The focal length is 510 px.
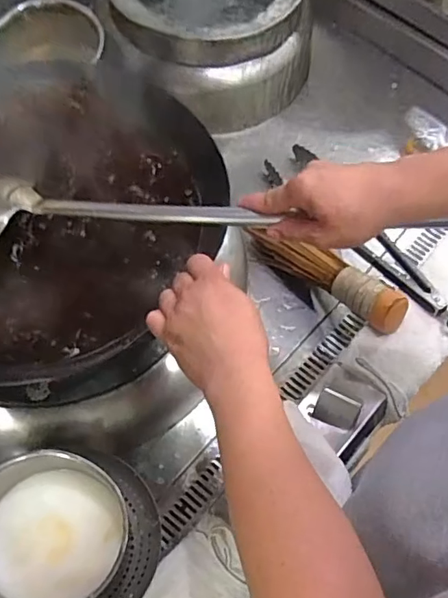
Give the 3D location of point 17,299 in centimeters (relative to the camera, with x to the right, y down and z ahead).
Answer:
(-22.7, 1.2, 59.2)

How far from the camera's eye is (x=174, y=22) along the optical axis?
0.899 m

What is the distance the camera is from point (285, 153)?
0.962 m

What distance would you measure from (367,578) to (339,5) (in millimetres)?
1070

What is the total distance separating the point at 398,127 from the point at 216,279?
690 mm

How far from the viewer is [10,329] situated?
0.574 m

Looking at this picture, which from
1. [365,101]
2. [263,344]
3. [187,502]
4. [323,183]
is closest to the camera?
[263,344]

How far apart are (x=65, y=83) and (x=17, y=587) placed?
24.52 inches

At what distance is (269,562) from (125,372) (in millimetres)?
383

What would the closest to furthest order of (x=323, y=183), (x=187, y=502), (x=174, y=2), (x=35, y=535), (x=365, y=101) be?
1. (x=323, y=183)
2. (x=35, y=535)
3. (x=187, y=502)
4. (x=174, y=2)
5. (x=365, y=101)

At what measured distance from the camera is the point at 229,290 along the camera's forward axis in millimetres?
460

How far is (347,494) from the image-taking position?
1.730 ft

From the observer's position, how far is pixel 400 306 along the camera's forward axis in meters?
0.675

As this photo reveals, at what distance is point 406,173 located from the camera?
1.539 ft

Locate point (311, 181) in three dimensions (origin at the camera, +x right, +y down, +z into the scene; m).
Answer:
(0.079, -0.094, 0.498)

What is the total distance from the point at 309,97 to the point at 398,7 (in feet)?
0.719

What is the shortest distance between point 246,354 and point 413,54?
835 mm

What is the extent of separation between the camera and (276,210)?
0.538 m

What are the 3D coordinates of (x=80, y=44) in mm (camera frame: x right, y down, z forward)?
(-224, -374, 945)

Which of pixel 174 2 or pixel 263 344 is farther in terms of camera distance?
pixel 174 2

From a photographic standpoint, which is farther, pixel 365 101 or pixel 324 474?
pixel 365 101

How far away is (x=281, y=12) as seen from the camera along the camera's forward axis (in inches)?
35.58

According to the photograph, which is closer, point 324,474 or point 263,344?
point 263,344
